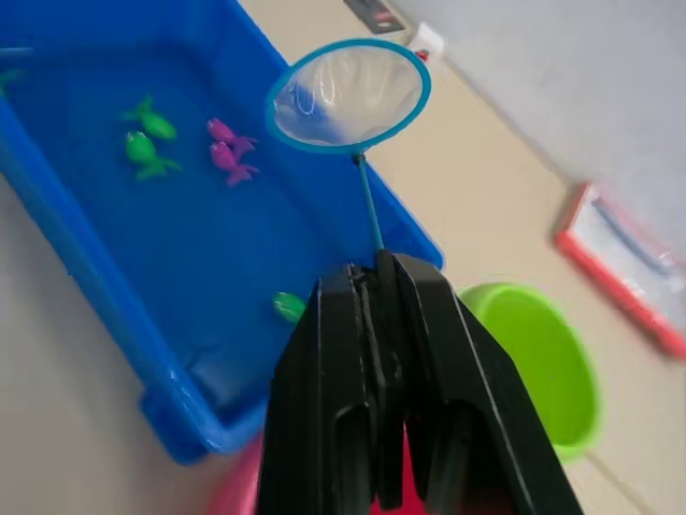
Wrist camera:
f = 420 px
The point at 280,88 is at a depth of 21.2 cm.
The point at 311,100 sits 19.6 cm from the camera.
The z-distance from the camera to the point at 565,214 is 63.1 cm.
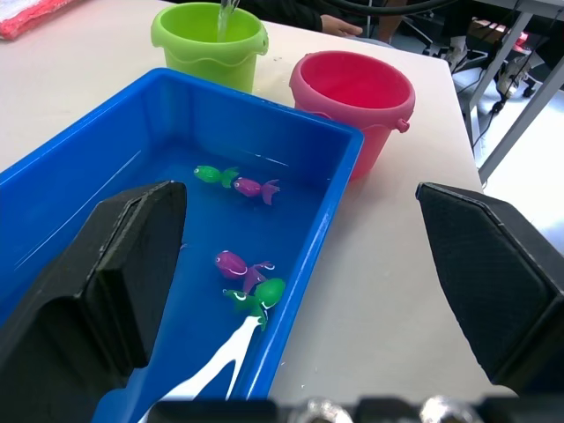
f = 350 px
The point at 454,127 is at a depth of 48.4 cm.
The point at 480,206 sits 7.3 cm from the camera.
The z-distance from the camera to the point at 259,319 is 23.4 cm.
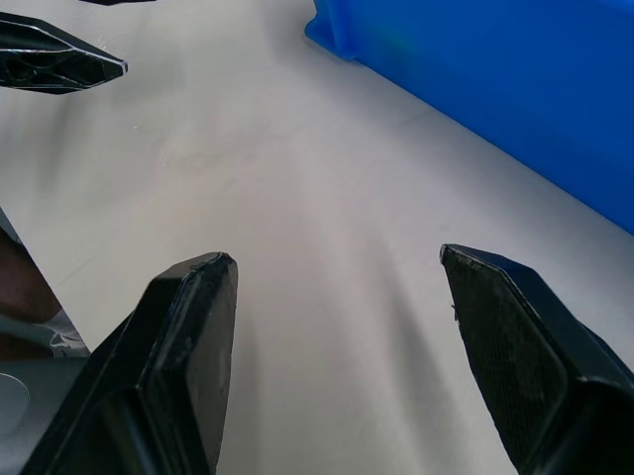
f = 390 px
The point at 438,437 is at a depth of 13.2 cm.
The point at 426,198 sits 18.3 cm from the camera.
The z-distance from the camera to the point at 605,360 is 5.6 cm.
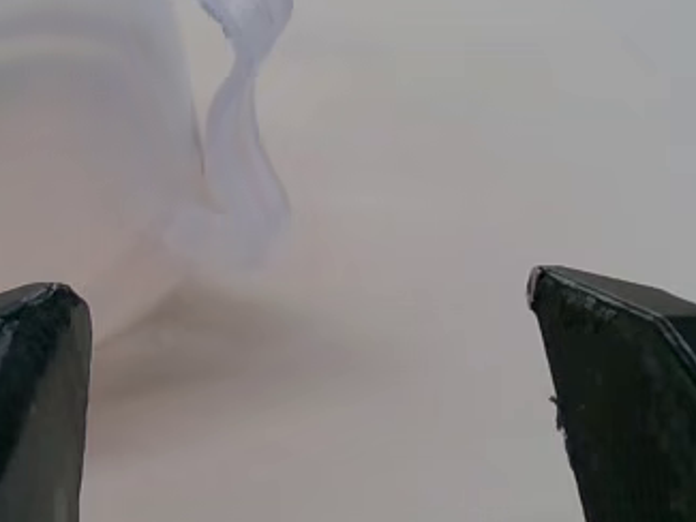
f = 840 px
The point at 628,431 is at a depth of 7.7 cm.
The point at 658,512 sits 7.2 cm from the camera.
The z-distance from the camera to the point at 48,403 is 7.0 cm.
